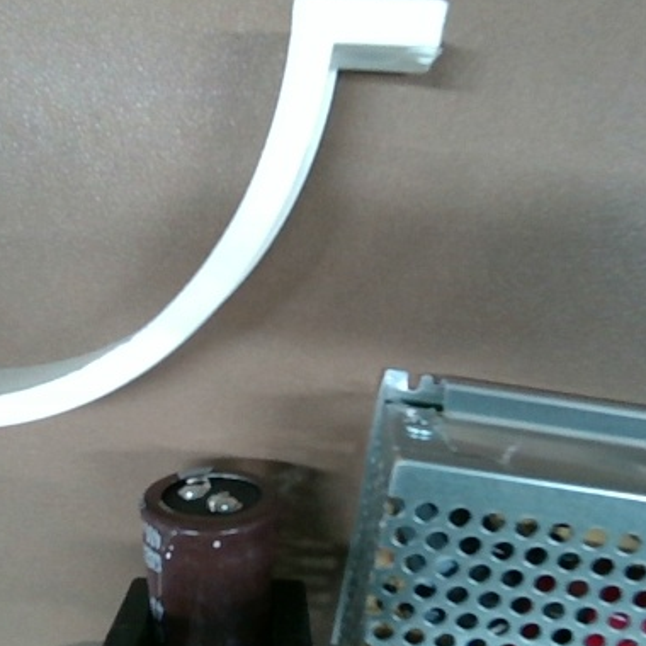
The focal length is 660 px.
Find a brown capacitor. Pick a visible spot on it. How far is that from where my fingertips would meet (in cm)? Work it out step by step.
Where the fingertips would meet: at (215, 640), depth ≈ 16.4 cm
Brown capacitor: at (208, 521), depth ≈ 12.6 cm
Ahead = object depth - fingertip depth = 12.6 - 16.4 = -3.8 cm
Right of the fingertips ≈ 0.1 cm
Down from the fingertips ≈ -3.8 cm
Straight-line distance = √(ahead² + right² + down²) = √((-3.8)² + 0.1² + (-3.8)²) = 5.4 cm
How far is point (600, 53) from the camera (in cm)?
12.8
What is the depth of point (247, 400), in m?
0.155
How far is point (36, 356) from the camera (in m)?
0.158
